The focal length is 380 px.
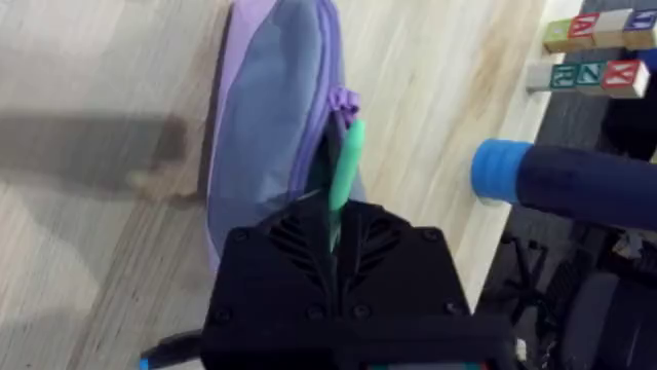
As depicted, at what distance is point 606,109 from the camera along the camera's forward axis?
2703 mm

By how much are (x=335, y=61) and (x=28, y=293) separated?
0.728 feet

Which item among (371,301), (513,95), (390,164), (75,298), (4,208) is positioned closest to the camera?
(371,301)

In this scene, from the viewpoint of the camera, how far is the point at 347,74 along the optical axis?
0.323 m

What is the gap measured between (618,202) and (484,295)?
1993 mm

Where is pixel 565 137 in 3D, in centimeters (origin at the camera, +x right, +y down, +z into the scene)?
(148.3, -27.1, 239.7)

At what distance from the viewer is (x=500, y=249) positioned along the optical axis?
2.159m

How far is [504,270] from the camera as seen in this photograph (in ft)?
7.340

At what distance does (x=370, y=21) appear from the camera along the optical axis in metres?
0.327

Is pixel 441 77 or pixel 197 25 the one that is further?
pixel 441 77

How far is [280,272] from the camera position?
14.4 centimetres

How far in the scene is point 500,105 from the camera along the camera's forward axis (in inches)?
18.23

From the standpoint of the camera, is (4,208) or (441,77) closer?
(4,208)

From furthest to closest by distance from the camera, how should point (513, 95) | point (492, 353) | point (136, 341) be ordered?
1. point (513, 95)
2. point (136, 341)
3. point (492, 353)

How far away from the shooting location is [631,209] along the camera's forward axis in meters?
0.334

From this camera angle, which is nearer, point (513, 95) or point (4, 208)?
point (4, 208)

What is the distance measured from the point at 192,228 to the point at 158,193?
3.5 centimetres

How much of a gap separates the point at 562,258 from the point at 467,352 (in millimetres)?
3173

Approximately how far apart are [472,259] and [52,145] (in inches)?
17.93

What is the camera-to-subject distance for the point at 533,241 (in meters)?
2.412

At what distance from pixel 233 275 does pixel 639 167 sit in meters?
0.378

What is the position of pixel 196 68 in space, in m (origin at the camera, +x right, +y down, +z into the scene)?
(-0.091, -0.075, 0.251)

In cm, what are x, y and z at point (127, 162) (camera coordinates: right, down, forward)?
(-13.0, -1.1, 23.7)
